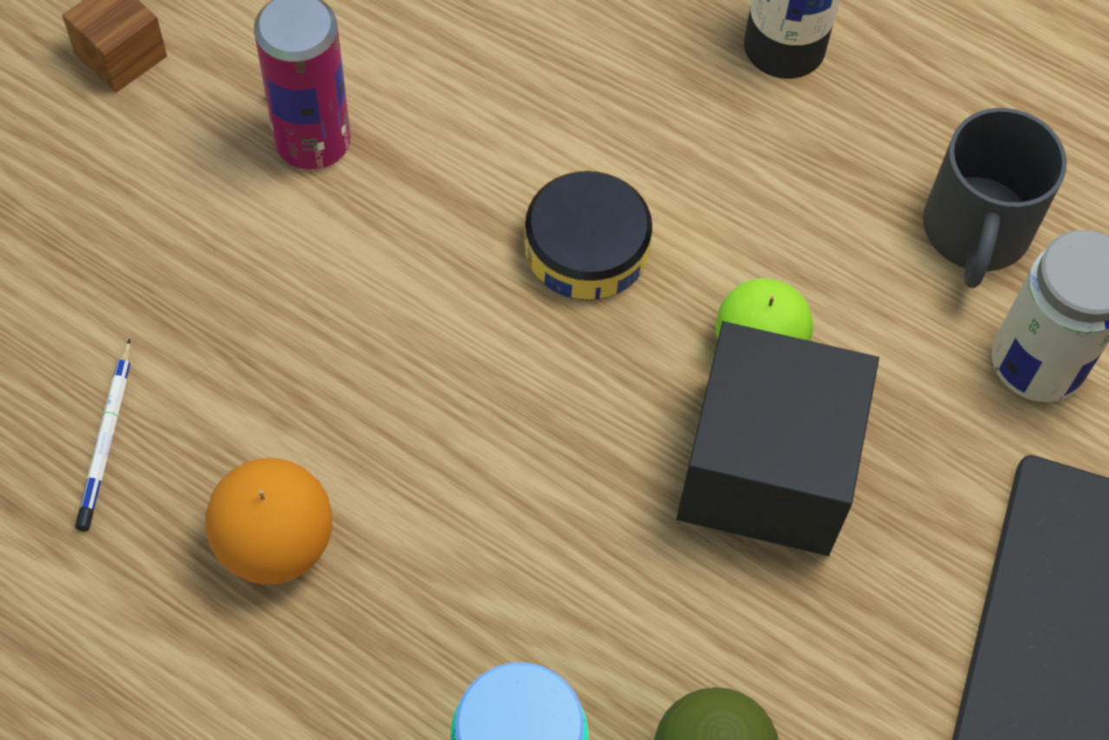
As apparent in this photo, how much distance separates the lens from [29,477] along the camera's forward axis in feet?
3.858

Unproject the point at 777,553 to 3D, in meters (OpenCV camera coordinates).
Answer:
(0.140, 0.115, 1.168)

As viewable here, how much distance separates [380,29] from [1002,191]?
45.6 centimetres

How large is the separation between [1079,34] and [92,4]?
708 mm

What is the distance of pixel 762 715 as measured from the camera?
1060 millimetres

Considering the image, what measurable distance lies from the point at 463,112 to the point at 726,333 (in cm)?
28.9

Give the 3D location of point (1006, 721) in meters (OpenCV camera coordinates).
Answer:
(0.270, 0.210, 1.111)

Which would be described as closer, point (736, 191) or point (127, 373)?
point (127, 373)

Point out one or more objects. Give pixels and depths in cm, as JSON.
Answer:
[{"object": "mug", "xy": [1000, 172], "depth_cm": 128.3}, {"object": "block", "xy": [115, 39], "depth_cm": 127.4}]

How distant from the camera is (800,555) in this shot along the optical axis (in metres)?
1.168

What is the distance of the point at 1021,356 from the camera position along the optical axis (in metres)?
1.183

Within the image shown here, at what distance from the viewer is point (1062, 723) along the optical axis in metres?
1.112

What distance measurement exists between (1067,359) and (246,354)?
52.6cm

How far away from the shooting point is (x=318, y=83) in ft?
3.925

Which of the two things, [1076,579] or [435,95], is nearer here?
[1076,579]

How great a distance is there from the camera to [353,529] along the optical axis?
1.167m

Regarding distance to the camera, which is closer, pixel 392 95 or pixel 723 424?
pixel 723 424

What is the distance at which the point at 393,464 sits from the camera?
1.188m
